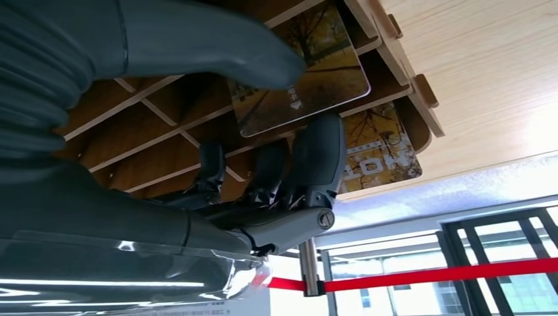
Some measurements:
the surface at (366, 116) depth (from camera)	16cm
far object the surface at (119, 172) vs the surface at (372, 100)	The surface at (119, 172)
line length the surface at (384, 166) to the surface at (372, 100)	4cm
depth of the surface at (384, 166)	15cm
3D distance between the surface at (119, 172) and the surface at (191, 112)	11cm
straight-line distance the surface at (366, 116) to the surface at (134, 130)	15cm
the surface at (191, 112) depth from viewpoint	17cm
